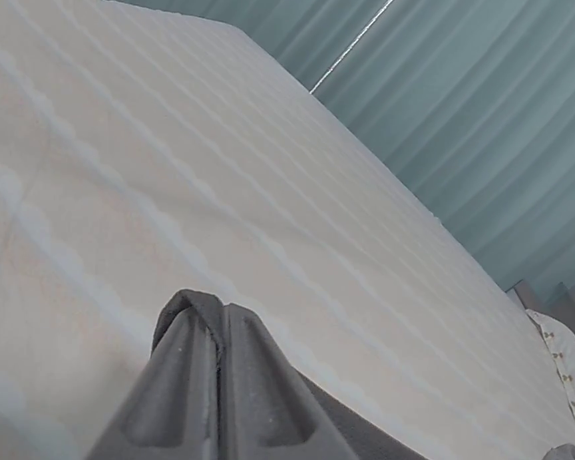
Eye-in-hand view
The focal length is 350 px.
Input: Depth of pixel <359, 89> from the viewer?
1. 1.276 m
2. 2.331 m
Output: 1
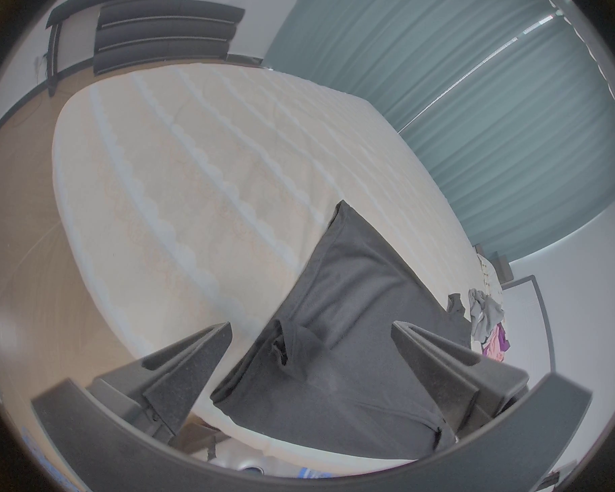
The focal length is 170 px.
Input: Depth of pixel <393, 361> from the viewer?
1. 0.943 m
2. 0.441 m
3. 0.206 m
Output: 3
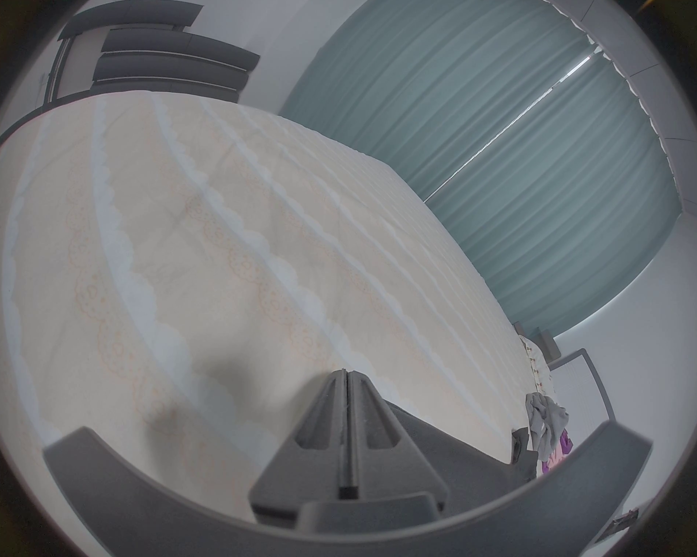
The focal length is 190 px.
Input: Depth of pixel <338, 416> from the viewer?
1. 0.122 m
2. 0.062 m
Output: 2
